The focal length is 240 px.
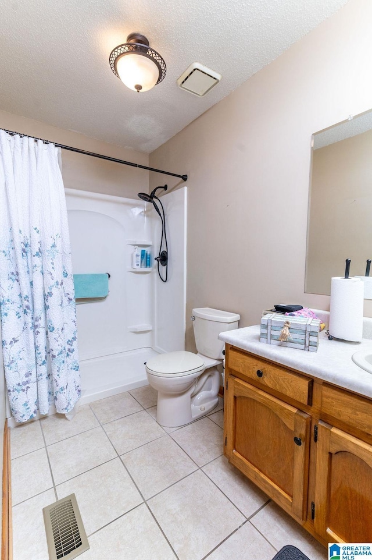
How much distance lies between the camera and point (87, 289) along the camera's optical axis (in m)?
2.46

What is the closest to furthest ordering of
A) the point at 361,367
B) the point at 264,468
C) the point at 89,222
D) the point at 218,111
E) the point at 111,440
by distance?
the point at 361,367, the point at 264,468, the point at 111,440, the point at 218,111, the point at 89,222

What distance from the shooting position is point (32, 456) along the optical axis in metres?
1.47

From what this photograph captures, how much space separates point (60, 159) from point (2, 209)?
1.90 feet

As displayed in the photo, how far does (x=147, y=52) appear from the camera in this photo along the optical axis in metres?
1.36

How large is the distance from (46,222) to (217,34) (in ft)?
5.14

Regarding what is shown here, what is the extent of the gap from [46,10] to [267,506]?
2.70 metres

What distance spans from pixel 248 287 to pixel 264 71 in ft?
4.68

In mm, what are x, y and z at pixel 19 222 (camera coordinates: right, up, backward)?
(-1126, 391, -1635)

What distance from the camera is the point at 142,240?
2.88 meters

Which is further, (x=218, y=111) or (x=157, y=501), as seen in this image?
(x=218, y=111)

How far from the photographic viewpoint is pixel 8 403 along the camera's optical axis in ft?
5.67

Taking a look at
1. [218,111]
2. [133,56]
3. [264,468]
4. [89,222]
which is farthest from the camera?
[89,222]

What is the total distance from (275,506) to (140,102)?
2714 millimetres

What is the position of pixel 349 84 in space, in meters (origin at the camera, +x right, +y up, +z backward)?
(0.81, 0.96, -1.19)

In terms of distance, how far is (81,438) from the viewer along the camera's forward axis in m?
1.62

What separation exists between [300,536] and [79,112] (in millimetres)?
3060

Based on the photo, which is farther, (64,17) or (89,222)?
(89,222)

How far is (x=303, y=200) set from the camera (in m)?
1.41

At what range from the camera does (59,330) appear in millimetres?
1752

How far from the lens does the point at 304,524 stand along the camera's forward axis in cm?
94

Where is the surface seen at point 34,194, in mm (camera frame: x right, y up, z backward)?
(-1058, 599, -1688)
